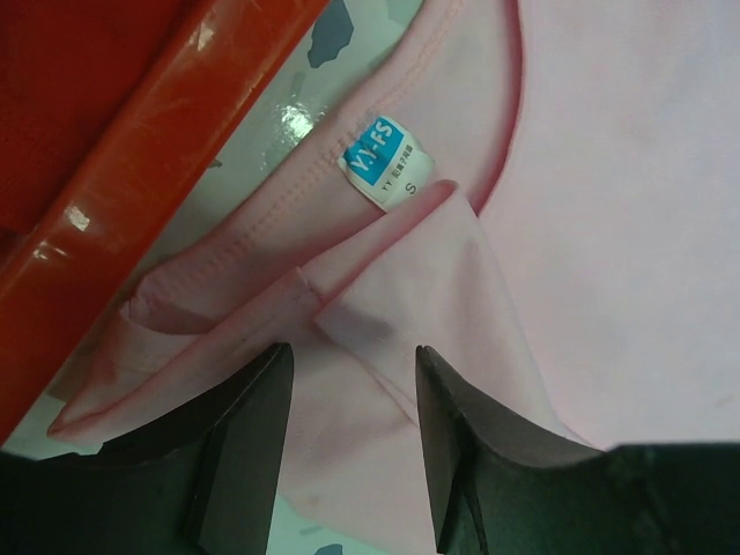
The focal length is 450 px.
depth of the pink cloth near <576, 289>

20.6 centimeters.

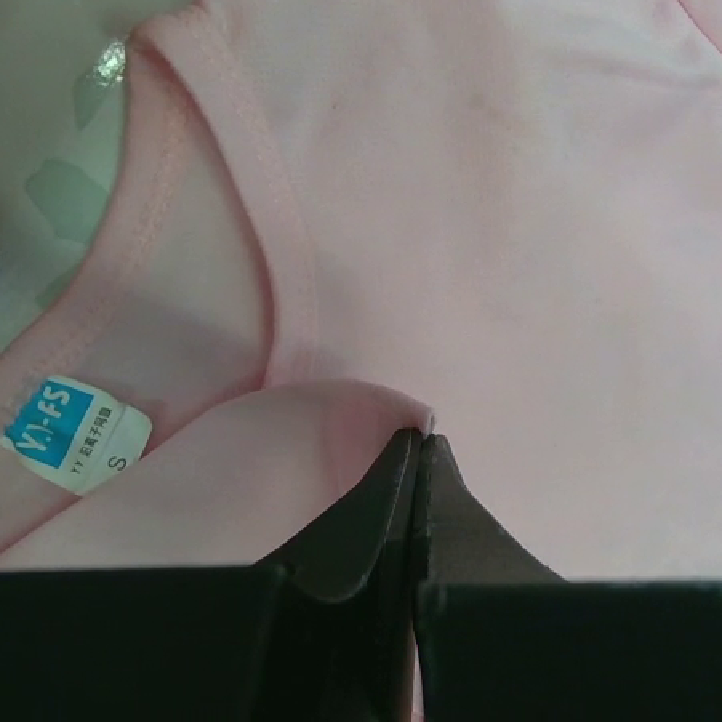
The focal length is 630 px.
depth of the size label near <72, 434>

14.4 centimeters.

